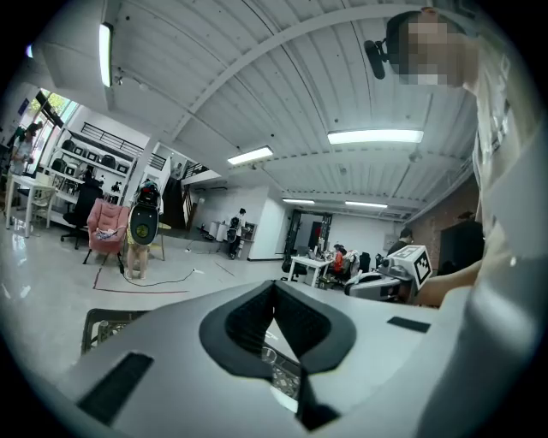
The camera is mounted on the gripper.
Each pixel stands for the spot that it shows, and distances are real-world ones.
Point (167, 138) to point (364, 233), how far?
712.9 centimetres
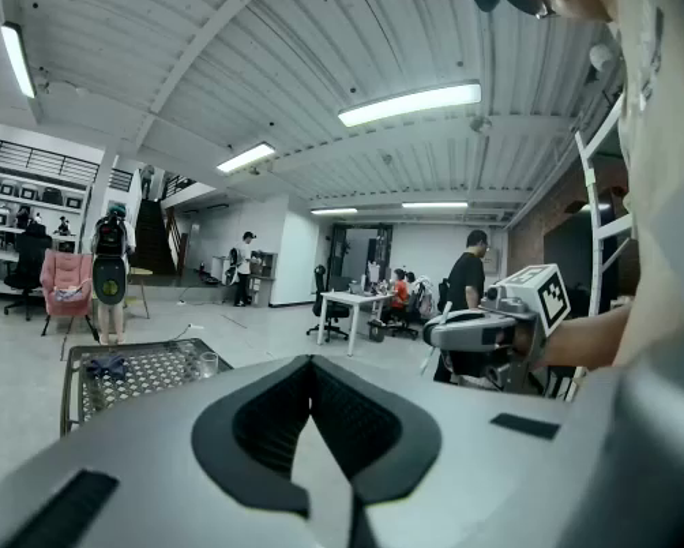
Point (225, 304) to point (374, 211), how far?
404.4 centimetres
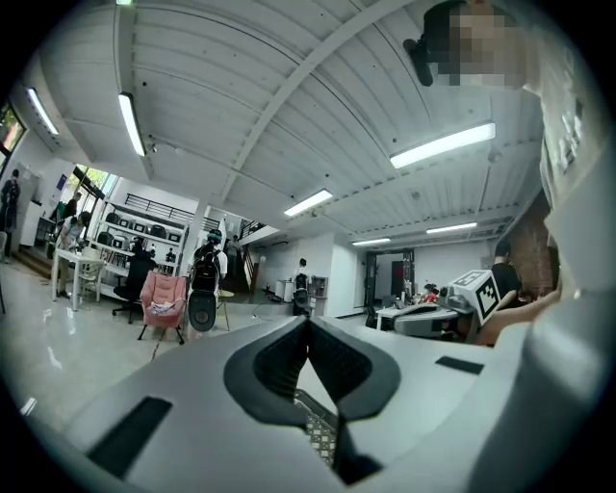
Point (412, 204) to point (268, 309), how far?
445.0 centimetres
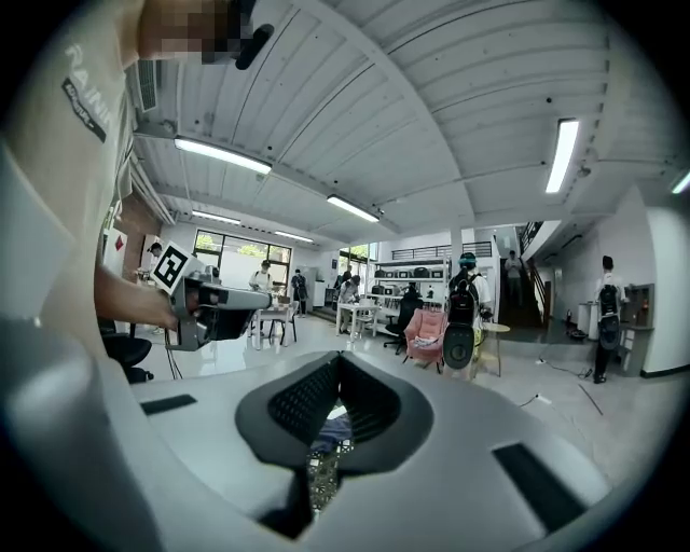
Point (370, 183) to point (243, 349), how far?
350.1 centimetres
